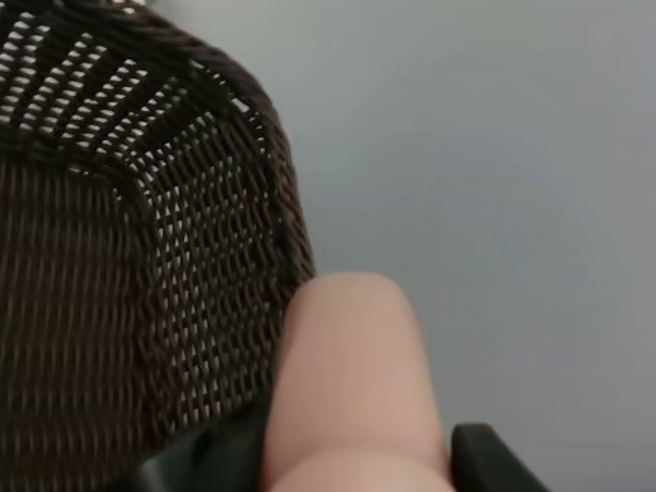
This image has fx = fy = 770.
what depth is the spot at pixel (139,281) at
Answer:
~39.5 cm
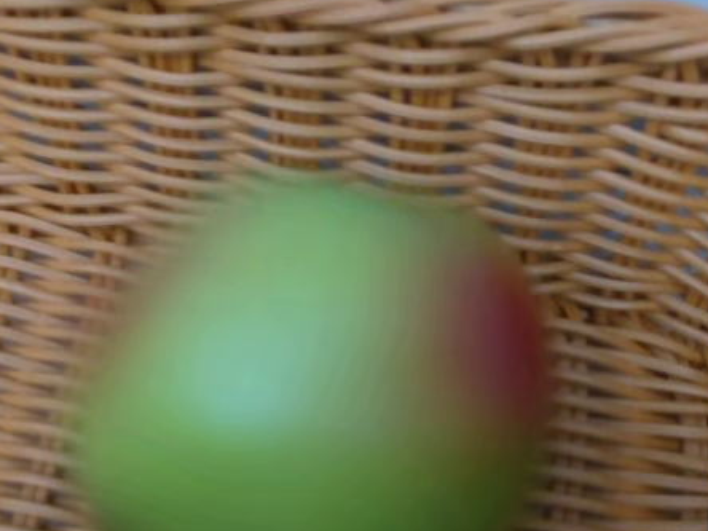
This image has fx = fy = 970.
what depth is the spot at pixel (102,114) at
Answer:
~19.8 cm
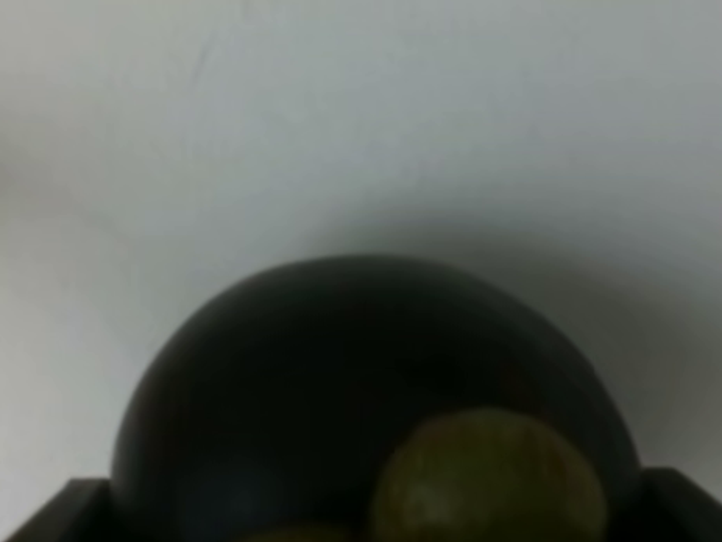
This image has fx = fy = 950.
what depth is the dark mangosteen at pixel (315,404) at
Answer:
~9.8 cm
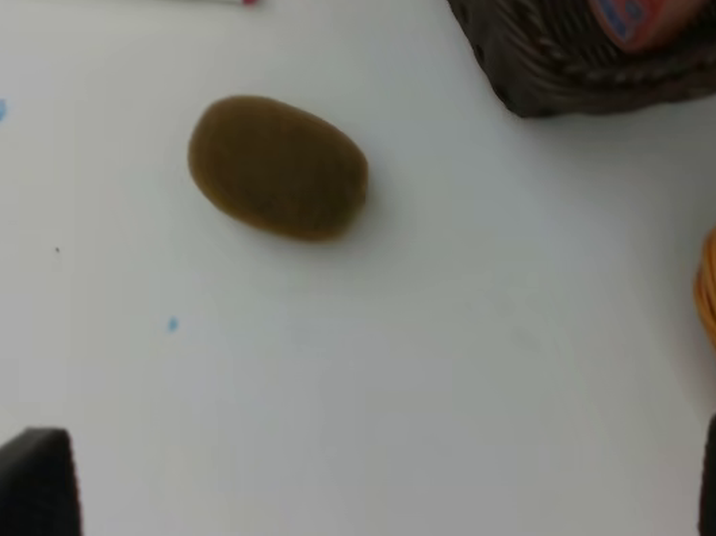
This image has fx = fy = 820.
what depth is the kiwi at pixel (280,169) at
Answer:
~34.3 cm
